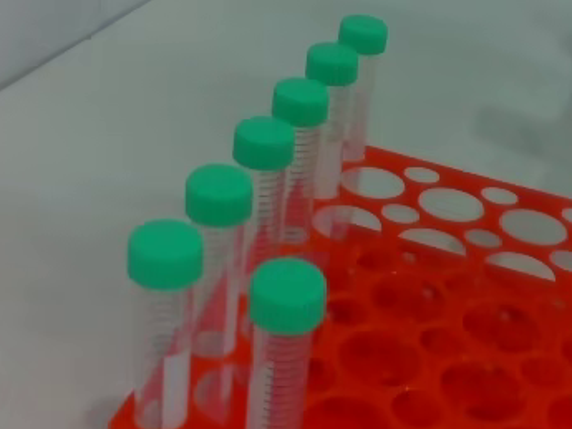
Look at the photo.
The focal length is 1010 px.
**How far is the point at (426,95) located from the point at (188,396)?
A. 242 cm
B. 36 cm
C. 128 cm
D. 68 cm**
B. 36 cm

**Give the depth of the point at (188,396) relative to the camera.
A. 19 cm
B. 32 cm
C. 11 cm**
B. 32 cm

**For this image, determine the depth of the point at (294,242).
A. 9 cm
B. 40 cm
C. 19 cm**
B. 40 cm

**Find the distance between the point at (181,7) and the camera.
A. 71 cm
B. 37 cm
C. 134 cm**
A. 71 cm

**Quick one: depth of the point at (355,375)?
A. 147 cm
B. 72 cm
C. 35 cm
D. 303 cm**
C. 35 cm

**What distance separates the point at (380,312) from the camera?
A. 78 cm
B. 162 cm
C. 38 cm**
C. 38 cm

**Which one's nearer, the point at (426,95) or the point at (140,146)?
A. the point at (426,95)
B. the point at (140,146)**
B. the point at (140,146)

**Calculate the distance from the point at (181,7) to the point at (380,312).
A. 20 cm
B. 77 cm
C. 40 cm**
C. 40 cm

